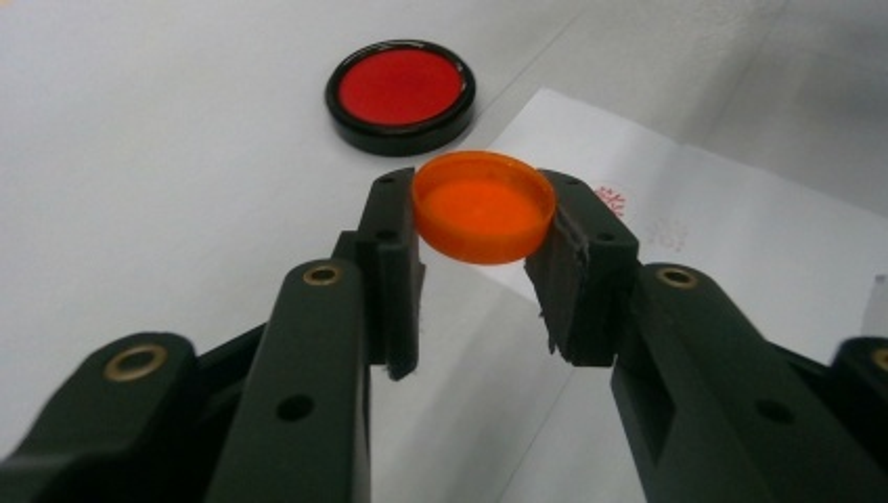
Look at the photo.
Q: Which of these two is further from the camera: the cap at <484, 206>, the white sheet at <721, 242>?
(A) the white sheet
(B) the cap
A: A
Q: Jaw opening for the cap at <484, 206>?
(A) 48 mm
(B) 23 mm
(C) 103 mm
A: B
Q: Please give distance of the white sheet at <721, 242> from the cap at <484, 206>.
(A) 79 mm
(B) 138 mm
A: B
